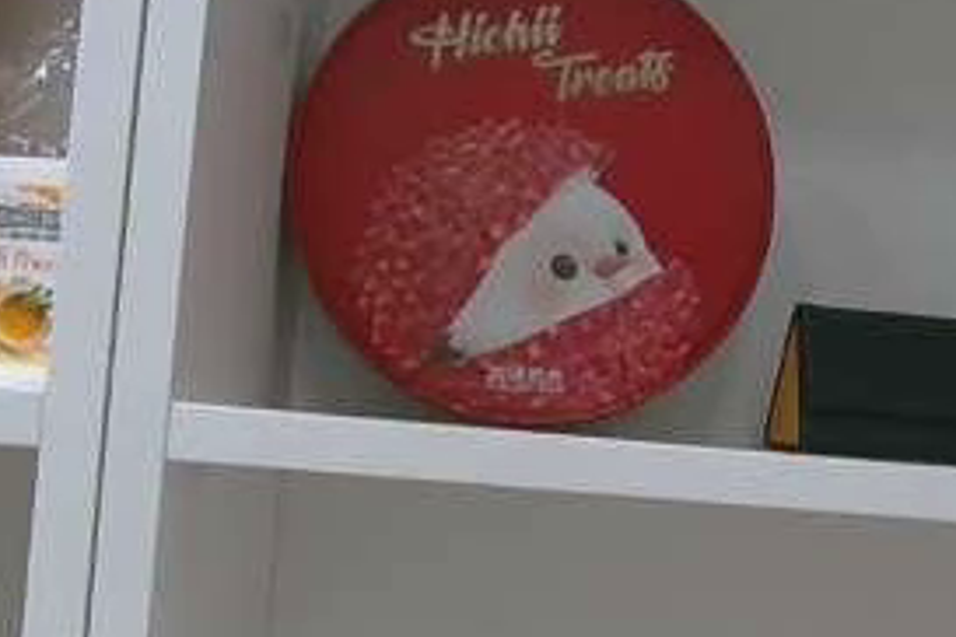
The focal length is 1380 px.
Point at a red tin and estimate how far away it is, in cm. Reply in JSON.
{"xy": [527, 187], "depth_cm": 60.8}
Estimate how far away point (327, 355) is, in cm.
66.7
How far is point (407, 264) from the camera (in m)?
0.600
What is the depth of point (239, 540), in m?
0.572
